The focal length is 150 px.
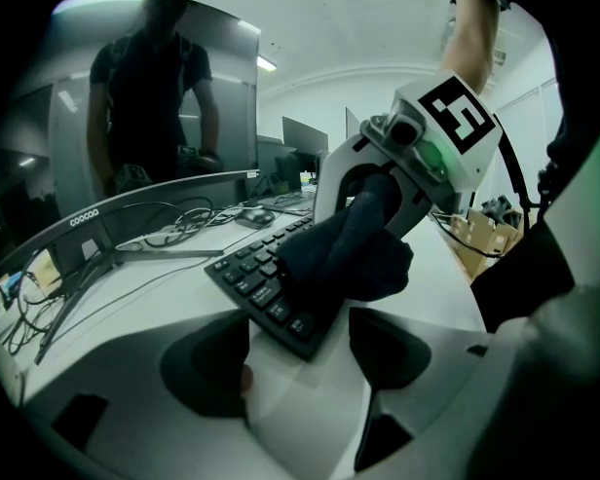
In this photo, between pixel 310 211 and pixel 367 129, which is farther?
pixel 310 211

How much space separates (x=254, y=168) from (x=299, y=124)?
0.865 meters

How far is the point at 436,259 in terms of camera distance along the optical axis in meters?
0.178

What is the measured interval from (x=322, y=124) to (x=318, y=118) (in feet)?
0.587

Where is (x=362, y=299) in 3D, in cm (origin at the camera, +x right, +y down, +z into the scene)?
(5.2, 5.0, 11.2)

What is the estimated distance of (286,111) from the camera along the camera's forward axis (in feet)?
9.024

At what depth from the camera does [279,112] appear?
2.817 metres

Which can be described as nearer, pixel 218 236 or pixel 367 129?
pixel 367 129

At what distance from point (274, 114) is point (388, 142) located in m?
4.105

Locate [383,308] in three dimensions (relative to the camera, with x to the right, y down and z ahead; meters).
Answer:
(0.076, 0.063, 0.117)

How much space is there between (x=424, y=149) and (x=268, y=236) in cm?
20.1

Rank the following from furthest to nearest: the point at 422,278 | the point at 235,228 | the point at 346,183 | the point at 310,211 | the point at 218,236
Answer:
the point at 310,211 → the point at 235,228 → the point at 218,236 → the point at 422,278 → the point at 346,183

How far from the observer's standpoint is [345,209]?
4.44 inches

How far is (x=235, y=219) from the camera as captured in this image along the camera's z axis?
13.11 inches

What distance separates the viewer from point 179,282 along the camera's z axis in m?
0.148

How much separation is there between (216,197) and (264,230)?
0.229m

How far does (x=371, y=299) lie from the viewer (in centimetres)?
11.0

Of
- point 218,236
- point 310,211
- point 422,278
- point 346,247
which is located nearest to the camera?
point 346,247

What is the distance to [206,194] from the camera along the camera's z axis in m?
0.368

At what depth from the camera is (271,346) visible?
0.301ft

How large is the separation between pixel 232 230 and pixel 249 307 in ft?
0.773

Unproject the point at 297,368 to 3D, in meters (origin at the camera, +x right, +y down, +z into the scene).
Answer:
(-0.002, 0.084, 0.078)

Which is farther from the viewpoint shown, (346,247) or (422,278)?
(422,278)
